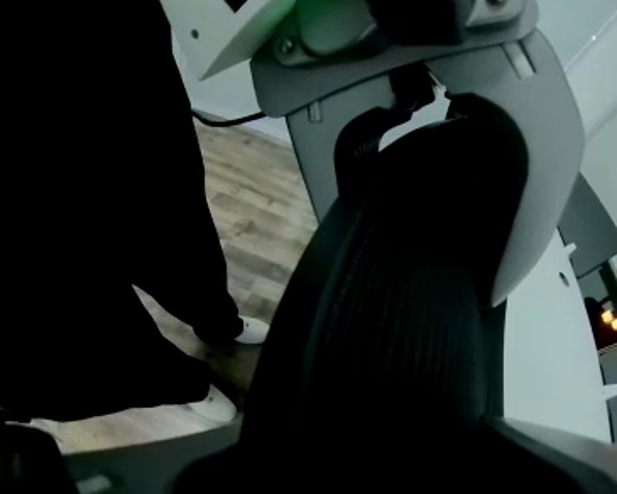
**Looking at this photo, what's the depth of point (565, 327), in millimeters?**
469 mm

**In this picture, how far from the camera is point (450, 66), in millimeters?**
65 mm

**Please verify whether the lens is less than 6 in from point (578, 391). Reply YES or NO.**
NO

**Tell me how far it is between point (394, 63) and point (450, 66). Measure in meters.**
0.018 m

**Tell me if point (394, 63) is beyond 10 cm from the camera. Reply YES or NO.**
NO

